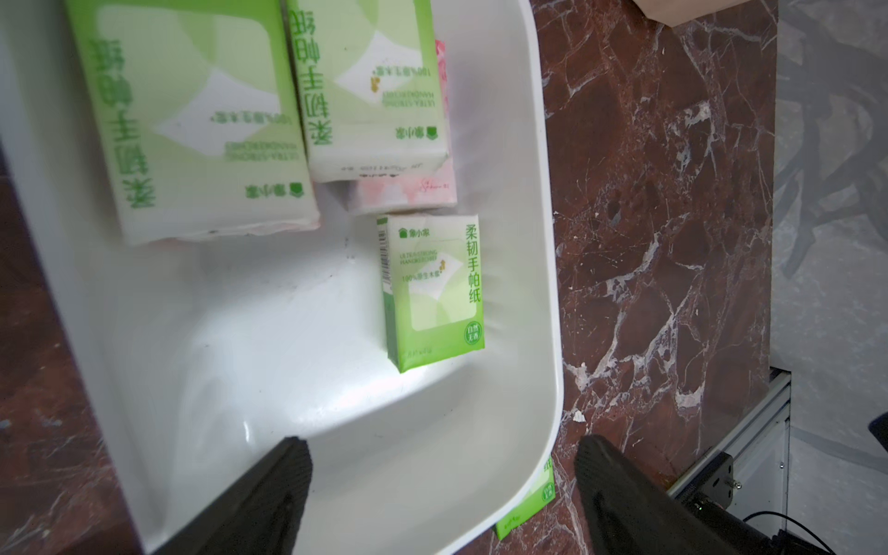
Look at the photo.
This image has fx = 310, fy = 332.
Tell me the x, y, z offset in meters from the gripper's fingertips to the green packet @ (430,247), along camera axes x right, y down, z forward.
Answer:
-0.006, -0.064, 0.060
